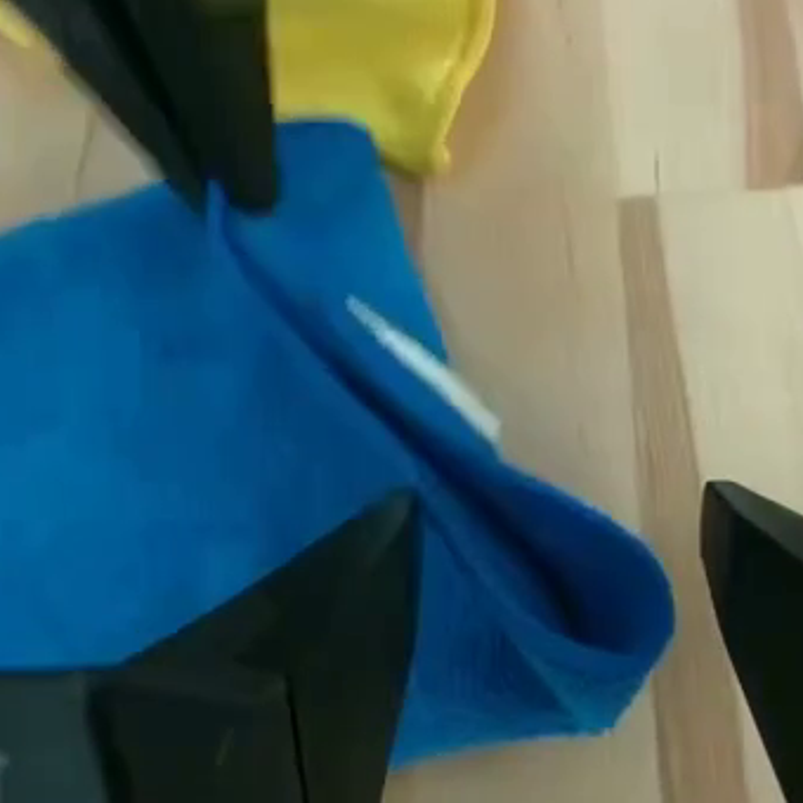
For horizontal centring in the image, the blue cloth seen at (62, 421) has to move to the right.
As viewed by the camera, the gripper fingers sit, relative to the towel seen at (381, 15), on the right.
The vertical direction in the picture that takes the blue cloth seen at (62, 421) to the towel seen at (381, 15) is up.
